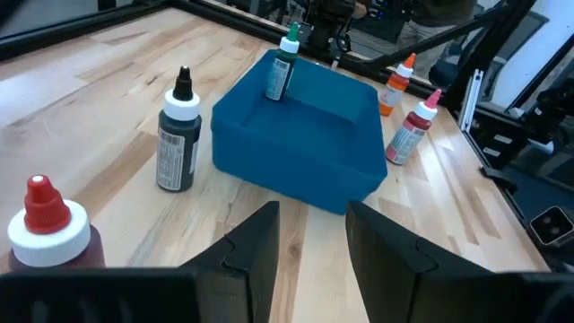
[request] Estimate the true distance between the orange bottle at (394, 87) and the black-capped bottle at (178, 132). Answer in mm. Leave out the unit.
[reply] 435
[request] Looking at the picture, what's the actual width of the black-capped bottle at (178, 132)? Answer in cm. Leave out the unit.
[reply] 3.4
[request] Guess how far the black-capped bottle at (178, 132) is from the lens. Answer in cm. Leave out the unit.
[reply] 23.8
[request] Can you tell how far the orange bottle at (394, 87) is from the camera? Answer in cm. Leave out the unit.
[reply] 54.2
